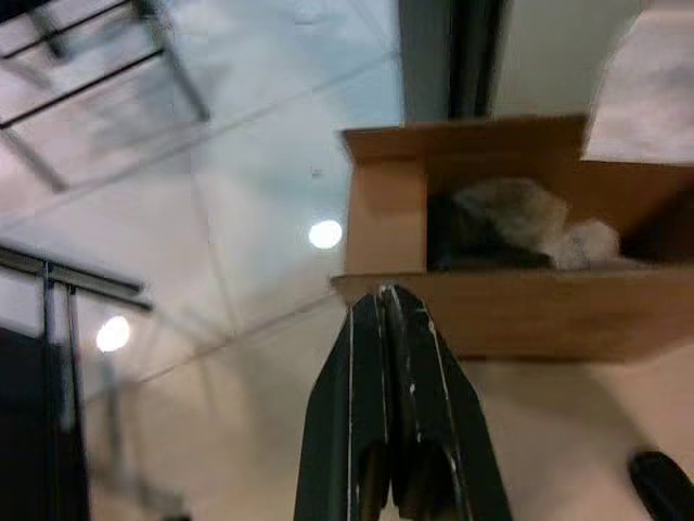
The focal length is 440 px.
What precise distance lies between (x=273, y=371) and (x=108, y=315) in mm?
367

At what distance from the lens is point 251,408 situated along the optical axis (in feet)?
2.494

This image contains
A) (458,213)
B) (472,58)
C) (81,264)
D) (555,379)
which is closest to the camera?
(472,58)

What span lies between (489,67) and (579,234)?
0.301m

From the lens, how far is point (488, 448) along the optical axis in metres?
0.066

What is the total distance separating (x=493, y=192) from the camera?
0.554 m

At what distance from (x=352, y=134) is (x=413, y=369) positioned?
1.371ft

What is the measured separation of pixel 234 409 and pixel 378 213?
0.469 m

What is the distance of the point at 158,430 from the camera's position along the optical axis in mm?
768

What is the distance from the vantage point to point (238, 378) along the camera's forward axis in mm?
782

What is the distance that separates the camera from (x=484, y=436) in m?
0.068

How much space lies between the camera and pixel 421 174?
0.513m

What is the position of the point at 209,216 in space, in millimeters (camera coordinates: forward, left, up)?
(934, 300, 92)

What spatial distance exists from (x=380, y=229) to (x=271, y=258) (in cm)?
41.8

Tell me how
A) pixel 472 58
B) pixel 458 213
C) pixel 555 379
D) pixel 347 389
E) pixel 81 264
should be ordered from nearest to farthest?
1. pixel 347 389
2. pixel 472 58
3. pixel 458 213
4. pixel 555 379
5. pixel 81 264

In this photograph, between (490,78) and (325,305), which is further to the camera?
(325,305)

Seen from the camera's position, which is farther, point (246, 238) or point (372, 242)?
point (246, 238)

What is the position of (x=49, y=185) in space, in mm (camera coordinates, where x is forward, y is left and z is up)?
(1064, 731, 182)

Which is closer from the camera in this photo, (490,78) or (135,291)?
(490,78)

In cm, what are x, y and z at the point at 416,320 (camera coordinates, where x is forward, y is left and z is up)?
(8.4, -1.2, -1.1)

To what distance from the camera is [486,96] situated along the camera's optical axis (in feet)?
1.632

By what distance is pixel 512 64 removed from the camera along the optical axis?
481 mm

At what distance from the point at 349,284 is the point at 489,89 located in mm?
282
